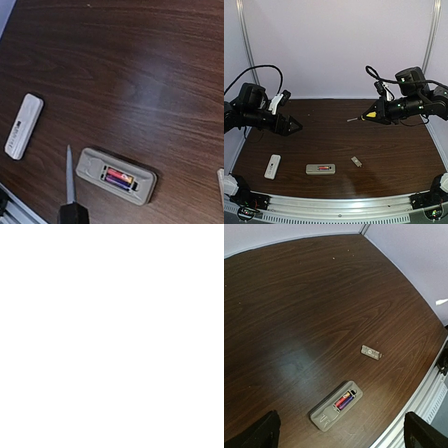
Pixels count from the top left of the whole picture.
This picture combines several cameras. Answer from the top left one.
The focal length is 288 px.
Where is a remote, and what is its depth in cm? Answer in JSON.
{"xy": [91, 161], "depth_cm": 43.4}
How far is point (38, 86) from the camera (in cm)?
58.8
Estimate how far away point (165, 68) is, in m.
0.412
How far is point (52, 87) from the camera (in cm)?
55.9
